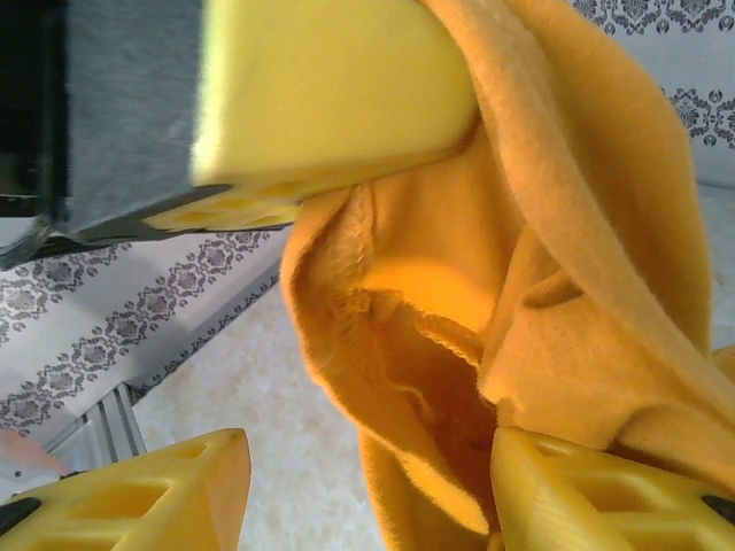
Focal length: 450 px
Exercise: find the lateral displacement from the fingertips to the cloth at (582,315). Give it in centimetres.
Something like 3.4 centimetres right.

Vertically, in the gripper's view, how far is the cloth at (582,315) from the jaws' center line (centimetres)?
A correction of 3.5 centimetres up.

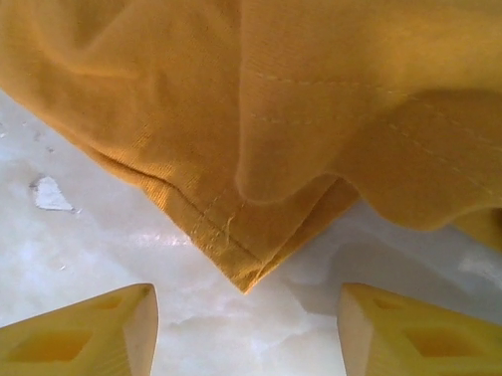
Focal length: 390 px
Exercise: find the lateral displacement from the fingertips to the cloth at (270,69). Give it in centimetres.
Something like 0.4 centimetres right.

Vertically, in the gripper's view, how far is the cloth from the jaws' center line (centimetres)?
A correction of 5.7 centimetres up.

